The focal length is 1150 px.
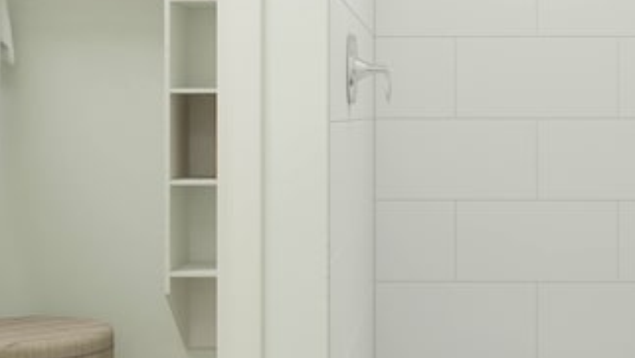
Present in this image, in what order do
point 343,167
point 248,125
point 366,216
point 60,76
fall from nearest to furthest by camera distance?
1. point 248,125
2. point 343,167
3. point 366,216
4. point 60,76

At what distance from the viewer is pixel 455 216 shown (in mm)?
3531

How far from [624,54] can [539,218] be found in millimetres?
568

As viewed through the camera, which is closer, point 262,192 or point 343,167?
point 262,192

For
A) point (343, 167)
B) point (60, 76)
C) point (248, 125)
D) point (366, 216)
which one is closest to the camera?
point (248, 125)

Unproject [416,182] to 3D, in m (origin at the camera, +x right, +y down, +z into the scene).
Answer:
(0.30, 0.01, 3.54)

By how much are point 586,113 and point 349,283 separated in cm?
120

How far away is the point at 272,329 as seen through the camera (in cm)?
213

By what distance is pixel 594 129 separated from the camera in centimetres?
348

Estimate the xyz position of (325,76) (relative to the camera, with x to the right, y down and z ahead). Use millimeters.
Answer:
(15, -187, 2092)

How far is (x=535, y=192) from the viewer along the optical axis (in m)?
3.50

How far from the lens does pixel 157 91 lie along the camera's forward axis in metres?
4.12

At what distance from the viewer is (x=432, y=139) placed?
11.6 ft

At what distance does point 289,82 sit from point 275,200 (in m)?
0.22

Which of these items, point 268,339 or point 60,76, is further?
point 60,76

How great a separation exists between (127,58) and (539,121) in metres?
1.51

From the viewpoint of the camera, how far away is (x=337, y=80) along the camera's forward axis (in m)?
2.31

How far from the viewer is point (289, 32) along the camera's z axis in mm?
2091

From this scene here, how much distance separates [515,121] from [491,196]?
243 millimetres

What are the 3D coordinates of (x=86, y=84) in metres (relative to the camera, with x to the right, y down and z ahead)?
(-0.82, -0.34, 4.14)

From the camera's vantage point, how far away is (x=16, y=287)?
4205 millimetres

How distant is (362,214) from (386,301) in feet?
1.74

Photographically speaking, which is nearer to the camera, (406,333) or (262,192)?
(262,192)
